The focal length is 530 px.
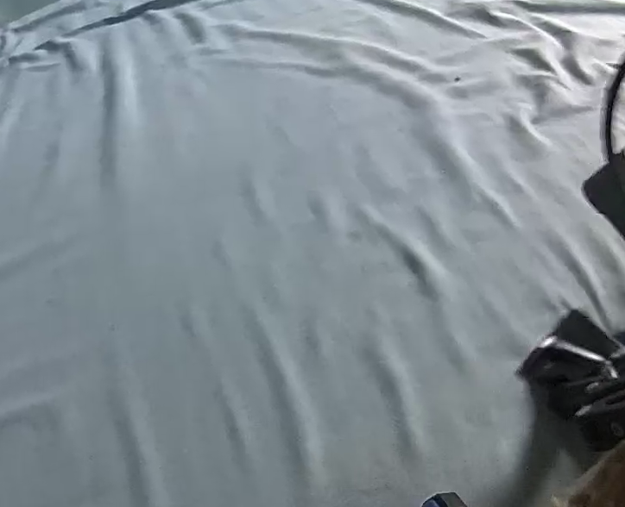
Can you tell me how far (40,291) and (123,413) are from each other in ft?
0.42

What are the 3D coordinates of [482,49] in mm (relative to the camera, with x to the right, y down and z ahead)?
(173, -202, 481)

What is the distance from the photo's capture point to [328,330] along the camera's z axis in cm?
28.9

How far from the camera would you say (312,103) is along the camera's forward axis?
1.453ft

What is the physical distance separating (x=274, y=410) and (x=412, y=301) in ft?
0.33

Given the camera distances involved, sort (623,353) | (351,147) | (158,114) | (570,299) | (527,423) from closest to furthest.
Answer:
(623,353) → (527,423) → (570,299) → (351,147) → (158,114)

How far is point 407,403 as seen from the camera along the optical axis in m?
0.26

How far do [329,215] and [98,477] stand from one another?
21.4cm

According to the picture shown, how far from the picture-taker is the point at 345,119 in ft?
1.39

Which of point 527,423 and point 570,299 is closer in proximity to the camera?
point 527,423

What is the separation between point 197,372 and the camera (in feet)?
0.91

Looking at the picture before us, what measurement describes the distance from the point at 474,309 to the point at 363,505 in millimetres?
126

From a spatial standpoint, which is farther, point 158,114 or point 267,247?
point 158,114

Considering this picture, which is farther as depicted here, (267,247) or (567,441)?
(267,247)

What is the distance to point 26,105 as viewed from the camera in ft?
1.78

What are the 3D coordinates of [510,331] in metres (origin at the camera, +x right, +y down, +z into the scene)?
(0.111, 0.039, 0.279)

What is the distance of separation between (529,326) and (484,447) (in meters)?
0.08

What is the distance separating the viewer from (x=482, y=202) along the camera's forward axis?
0.35 meters

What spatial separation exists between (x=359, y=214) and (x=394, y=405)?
0.14 m

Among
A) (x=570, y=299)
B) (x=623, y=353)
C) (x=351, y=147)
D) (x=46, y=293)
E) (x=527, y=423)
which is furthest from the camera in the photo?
(x=351, y=147)

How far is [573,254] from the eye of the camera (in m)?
0.31

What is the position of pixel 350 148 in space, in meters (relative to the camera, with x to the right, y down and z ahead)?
(0.030, -0.079, 0.395)

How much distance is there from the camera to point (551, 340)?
0.792ft
